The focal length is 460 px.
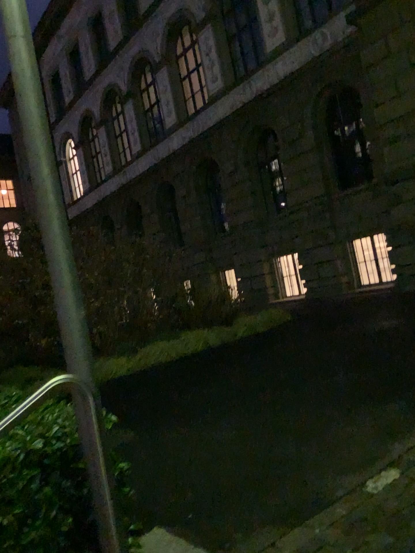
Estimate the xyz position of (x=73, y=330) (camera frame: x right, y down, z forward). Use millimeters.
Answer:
(-557, 252, 1928)

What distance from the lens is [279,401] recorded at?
14.2 ft

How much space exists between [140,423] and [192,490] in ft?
6.60

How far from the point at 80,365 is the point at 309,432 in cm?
220

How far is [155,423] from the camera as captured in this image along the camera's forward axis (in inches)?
179

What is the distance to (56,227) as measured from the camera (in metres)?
1.96

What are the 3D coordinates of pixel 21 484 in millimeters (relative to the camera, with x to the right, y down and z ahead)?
(-832, 960, 2070)

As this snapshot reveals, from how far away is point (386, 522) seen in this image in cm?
201

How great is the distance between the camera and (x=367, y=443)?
293 cm

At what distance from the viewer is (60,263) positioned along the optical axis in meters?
1.93

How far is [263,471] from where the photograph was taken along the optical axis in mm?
2832

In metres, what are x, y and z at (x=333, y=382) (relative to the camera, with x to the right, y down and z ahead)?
(1.25, 1.11, 4.56)

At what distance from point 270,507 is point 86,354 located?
1287mm

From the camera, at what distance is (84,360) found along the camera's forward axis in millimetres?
1778

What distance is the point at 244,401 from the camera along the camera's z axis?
4617mm
